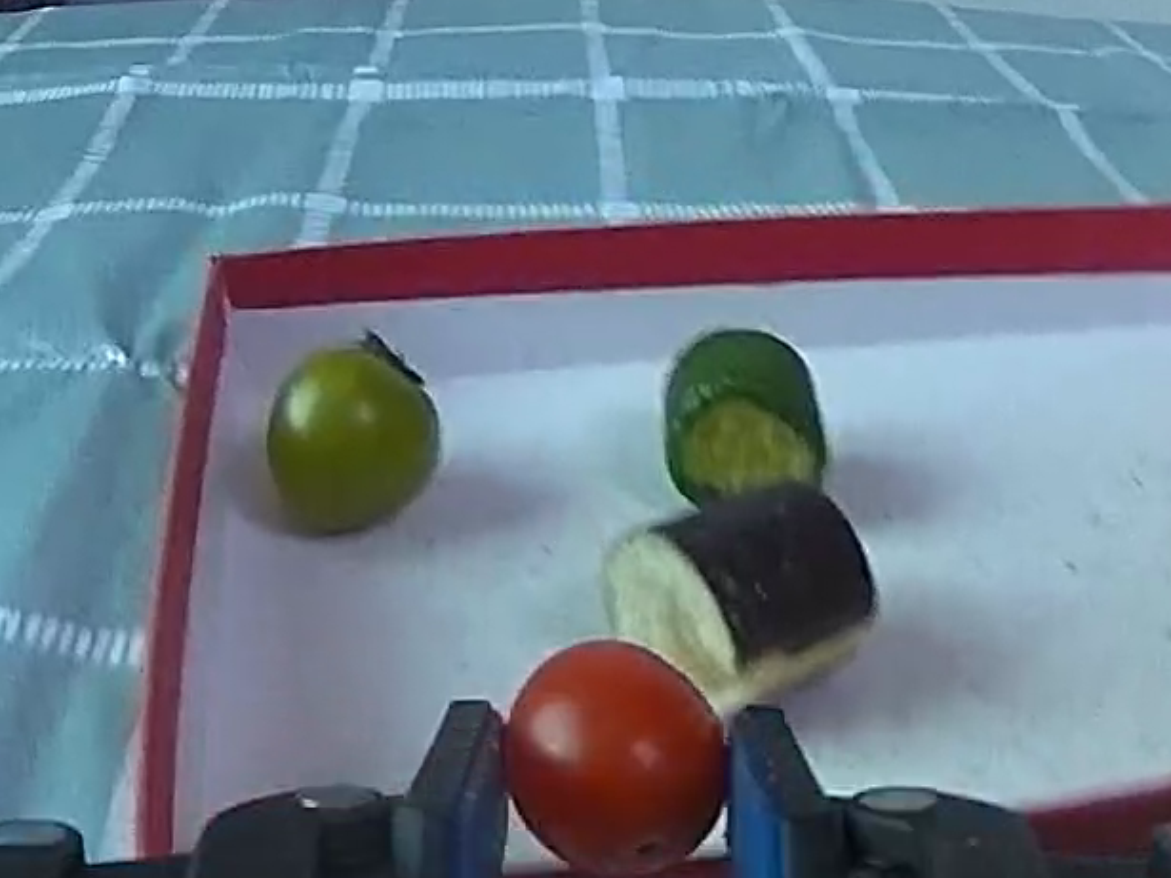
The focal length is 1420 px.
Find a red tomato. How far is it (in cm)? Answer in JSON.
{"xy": [615, 745], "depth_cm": 14.4}
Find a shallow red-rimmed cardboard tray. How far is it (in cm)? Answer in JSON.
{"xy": [1080, 410], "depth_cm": 33.3}
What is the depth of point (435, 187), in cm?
44.8
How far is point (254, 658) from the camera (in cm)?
24.7
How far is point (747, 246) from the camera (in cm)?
34.4
